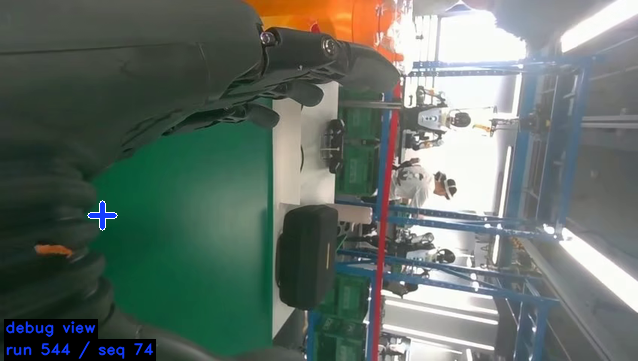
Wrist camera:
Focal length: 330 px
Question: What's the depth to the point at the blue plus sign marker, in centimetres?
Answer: Judging by eye, the point at the blue plus sign marker is 35 centimeters from the camera.

